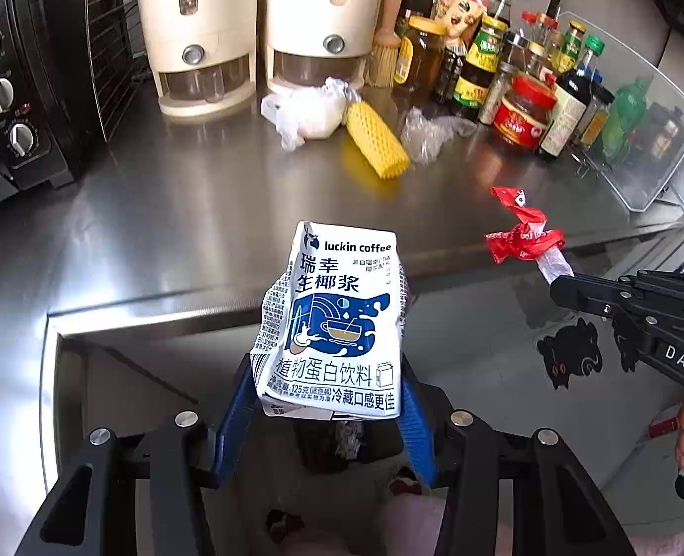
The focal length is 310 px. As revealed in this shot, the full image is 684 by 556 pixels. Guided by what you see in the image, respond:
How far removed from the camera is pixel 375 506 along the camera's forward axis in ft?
2.447

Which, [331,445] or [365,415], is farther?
[331,445]

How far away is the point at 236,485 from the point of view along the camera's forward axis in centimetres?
71.8

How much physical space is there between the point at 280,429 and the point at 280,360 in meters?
0.872

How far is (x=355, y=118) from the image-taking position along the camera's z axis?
1.000ft

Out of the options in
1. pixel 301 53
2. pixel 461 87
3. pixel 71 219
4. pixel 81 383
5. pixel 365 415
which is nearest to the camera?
pixel 365 415

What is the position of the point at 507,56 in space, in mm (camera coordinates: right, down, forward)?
(296, -385, 370)

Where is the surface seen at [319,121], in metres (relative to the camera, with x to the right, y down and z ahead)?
(-0.022, -0.164, 0.291)

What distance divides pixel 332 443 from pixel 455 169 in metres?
0.659

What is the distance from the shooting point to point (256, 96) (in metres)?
0.372

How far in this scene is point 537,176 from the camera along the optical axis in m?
0.365

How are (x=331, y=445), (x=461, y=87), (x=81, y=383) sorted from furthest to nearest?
(x=331, y=445) > (x=461, y=87) > (x=81, y=383)

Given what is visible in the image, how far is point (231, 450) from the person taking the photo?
0.068m

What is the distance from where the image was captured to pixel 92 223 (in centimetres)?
22.2

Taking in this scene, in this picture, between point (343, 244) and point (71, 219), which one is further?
point (71, 219)

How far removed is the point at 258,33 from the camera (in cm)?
33.9

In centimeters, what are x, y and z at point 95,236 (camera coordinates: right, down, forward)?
(-22.9, -4.1, 21.5)

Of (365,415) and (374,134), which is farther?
(374,134)

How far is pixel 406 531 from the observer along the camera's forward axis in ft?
1.505

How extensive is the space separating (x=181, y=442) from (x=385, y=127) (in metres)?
0.317

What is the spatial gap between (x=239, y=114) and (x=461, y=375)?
105.2 cm

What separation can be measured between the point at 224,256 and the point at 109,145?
27.6 centimetres

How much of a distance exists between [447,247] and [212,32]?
1.156ft
